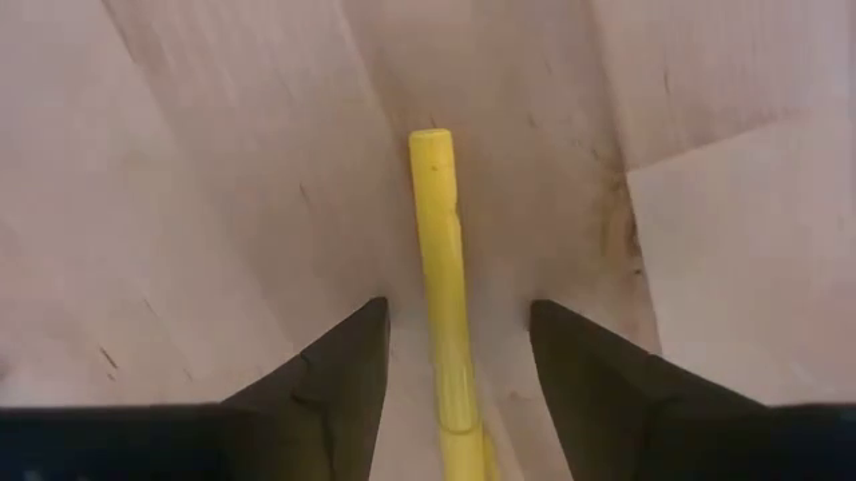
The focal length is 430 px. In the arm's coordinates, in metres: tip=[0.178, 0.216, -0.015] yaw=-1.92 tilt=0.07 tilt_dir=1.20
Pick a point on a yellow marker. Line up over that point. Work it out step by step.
Yellow marker: pixel (443, 321)
Spot straight below the gripper: (465, 316)
Offset right in the picture ≈ -0.006 m
Offset up in the picture ≈ 0.002 m
Picture right, in the arm's axes = (cos(yaw), sin(yaw)) = (cos(-1.92), sin(-1.92)) = (-0.342, -0.940)
Picture up, in the arm's axes = (-sin(yaw), cos(yaw)) = (0.940, -0.342)
Move = offset right × picture right + offset up × picture up = -0.006 × (-0.342, -0.940) + 0.002 × (0.940, -0.342) = (0.004, 0.005) m
Target = tip + move = (0.178, 0.216) + (0.004, 0.005) = (0.182, 0.221) m
Length of the move = √(0.004² + 0.005²) = 0.006 m
Lined up before moving (within 0.02 m)? 0.006 < 0.02, so yes
